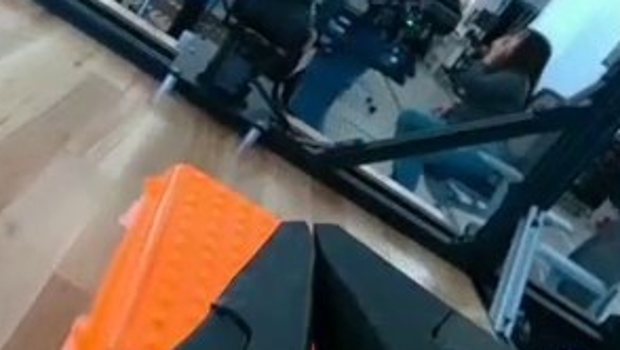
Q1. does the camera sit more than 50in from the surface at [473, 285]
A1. no

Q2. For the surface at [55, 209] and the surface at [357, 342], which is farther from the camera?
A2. the surface at [55, 209]

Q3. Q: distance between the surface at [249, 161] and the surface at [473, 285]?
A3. about 12.2in

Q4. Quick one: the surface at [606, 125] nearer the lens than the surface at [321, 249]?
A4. no

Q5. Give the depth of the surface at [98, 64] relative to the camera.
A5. about 26.4in

